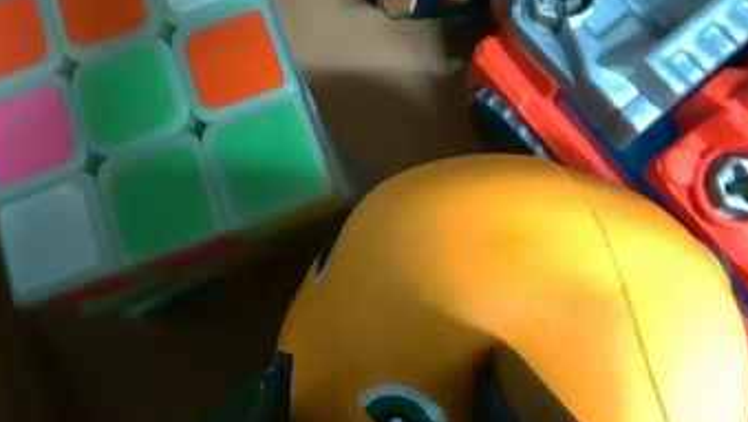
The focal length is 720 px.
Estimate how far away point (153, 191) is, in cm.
12.1
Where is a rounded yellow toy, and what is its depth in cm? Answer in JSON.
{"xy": [515, 328], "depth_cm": 8.5}
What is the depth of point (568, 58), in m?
0.13
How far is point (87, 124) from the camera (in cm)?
12.4
